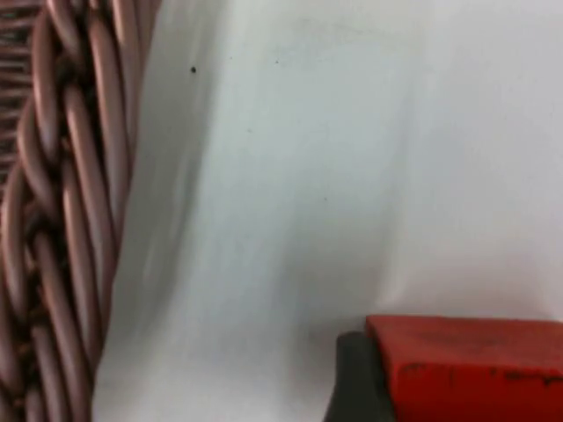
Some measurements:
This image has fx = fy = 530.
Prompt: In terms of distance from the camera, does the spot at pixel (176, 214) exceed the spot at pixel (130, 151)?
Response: yes

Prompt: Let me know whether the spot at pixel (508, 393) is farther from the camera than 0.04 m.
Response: yes

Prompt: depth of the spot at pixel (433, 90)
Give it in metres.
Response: roughly 0.138 m

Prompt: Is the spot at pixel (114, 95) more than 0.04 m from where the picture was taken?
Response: yes

